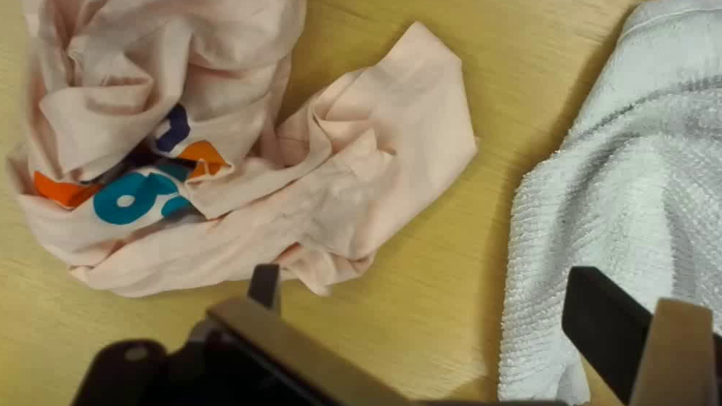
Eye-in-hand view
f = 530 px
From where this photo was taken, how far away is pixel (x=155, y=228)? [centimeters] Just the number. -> 33.4
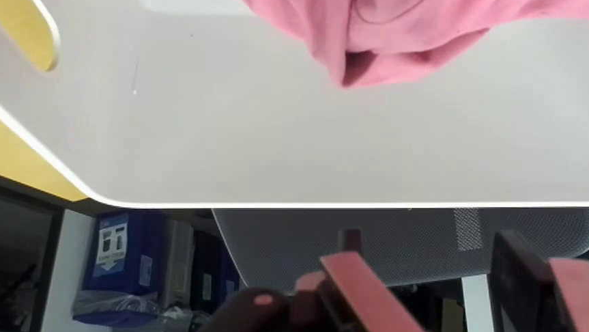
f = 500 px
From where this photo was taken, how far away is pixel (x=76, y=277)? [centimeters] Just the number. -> 346.1
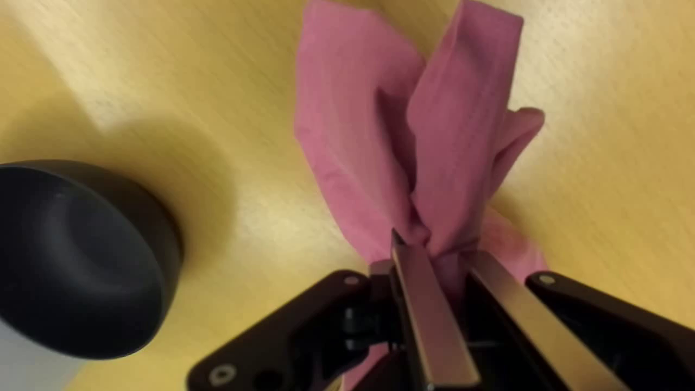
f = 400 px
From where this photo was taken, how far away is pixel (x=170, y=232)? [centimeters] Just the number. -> 32.2
